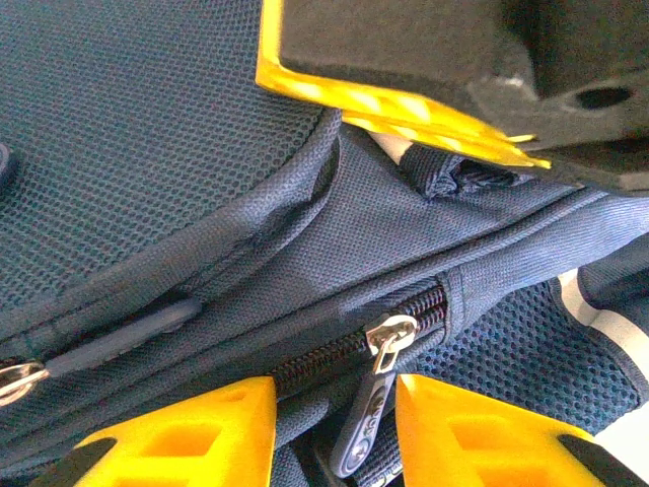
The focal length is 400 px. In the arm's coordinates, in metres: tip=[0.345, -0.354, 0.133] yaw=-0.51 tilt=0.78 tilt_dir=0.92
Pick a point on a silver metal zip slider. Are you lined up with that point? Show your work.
Silver metal zip slider: pixel (390, 333)
Spot straight below the gripper: (328, 390)
Gap right in the image ~ 0.014 m
Gap up in the image ~ 0.012 m
Image right, in the arm's axes = (cos(yaw), sin(yaw)) = (cos(-0.51), sin(-0.51)) = (0.873, -0.488)
Image up, in the arm's axes = (-sin(yaw), cos(yaw)) = (0.488, 0.873)
Move = gap right * image right + gap up * image up = 0.014 * (0.873, -0.488) + 0.012 * (0.488, 0.873) = (0.018, 0.004) m
New position = tip + move = (0.345, -0.354) + (0.018, 0.004) = (0.363, -0.350) m
Length of the move = sqrt(0.018**2 + 0.004**2) = 0.018 m
Lined up (within 0.02 m)? 0.018 < 0.02, so yes
